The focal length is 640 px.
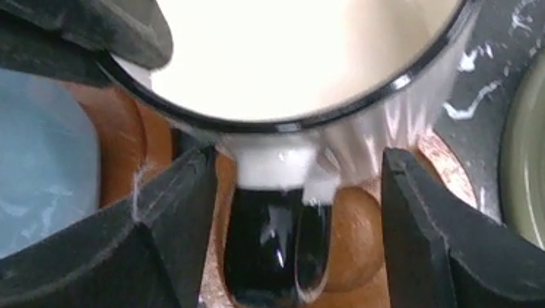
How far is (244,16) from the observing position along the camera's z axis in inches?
6.51

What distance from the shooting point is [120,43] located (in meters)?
0.122

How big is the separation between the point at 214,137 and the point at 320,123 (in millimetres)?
23

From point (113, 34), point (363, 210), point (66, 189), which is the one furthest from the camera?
point (363, 210)

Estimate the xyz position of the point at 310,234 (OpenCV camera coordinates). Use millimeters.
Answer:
(8, 16, 130)

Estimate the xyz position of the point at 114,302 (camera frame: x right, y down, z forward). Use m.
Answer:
(-0.020, 0.019, 0.084)

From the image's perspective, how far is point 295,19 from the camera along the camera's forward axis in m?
0.165

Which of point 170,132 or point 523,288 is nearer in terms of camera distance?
point 523,288

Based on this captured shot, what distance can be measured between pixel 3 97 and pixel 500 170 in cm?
17.6

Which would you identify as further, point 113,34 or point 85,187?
point 85,187

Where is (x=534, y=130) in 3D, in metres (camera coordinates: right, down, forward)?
(0.100, -0.009, 0.235)

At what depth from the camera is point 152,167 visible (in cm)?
25.5

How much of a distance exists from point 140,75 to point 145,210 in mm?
39

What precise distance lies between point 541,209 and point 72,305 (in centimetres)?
20.2

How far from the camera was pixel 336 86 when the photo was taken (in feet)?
0.514

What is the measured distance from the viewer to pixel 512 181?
0.236 meters

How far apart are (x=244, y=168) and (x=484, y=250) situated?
5.8cm

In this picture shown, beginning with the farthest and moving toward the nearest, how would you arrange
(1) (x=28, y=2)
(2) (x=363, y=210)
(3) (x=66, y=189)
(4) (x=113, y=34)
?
(2) (x=363, y=210), (3) (x=66, y=189), (4) (x=113, y=34), (1) (x=28, y=2)

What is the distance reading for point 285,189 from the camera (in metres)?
0.126

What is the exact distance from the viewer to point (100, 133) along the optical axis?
0.260 meters

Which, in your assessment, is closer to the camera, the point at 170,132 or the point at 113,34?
the point at 113,34

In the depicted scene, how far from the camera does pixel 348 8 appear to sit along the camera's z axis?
162 mm

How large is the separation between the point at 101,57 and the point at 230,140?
3.1 cm
